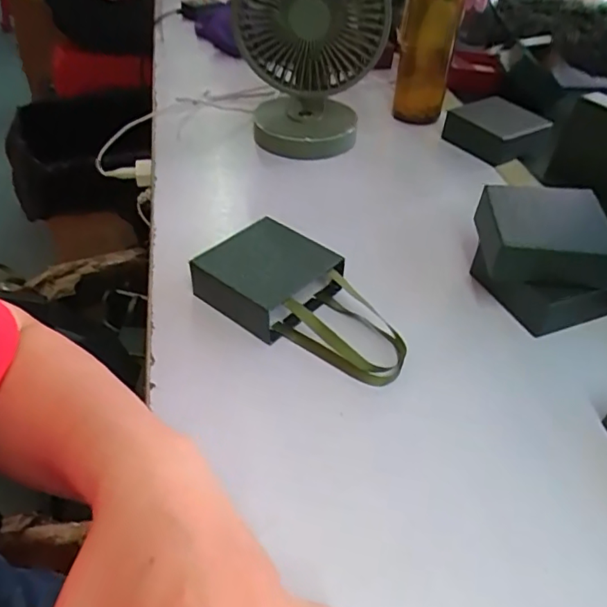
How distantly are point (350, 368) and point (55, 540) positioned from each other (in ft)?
1.301

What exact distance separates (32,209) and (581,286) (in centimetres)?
112.5

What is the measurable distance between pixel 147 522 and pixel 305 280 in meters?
0.241

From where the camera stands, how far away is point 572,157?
67.2cm

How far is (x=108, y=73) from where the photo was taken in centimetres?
125.1

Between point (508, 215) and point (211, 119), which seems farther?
point (211, 119)

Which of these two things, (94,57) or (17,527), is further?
(94,57)

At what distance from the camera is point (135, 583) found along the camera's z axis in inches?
7.73

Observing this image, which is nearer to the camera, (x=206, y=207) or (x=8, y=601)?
(x=8, y=601)

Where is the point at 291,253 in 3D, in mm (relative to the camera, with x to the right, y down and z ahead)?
(-10, -42, 453)

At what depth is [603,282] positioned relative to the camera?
41.9 cm

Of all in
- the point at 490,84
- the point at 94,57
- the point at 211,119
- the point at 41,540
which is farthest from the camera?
the point at 94,57

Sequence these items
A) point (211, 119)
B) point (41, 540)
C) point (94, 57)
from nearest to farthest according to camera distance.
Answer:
point (41, 540), point (211, 119), point (94, 57)

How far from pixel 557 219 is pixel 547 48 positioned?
579 millimetres

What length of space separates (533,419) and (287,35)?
1.447 feet

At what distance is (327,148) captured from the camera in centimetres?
62.4

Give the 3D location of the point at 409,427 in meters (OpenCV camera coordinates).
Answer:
(0.110, 0.129, 0.565)

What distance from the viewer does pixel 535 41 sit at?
829mm

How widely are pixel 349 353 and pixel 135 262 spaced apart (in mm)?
656

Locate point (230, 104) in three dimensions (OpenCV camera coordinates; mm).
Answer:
(-92, -249, 684)

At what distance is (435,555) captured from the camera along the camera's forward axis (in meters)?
0.505

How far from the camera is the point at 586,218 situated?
1.453 feet

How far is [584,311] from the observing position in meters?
0.445
